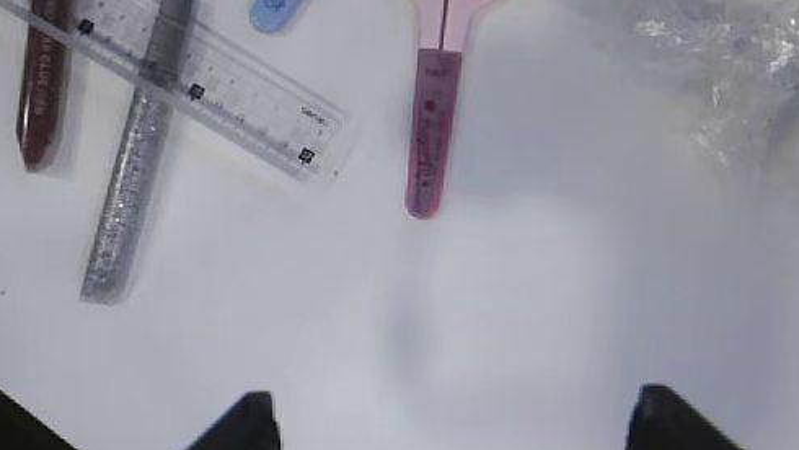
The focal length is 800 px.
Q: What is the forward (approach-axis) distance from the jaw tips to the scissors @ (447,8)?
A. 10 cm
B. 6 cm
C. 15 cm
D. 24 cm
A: D
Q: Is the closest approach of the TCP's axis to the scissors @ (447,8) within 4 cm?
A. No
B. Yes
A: B
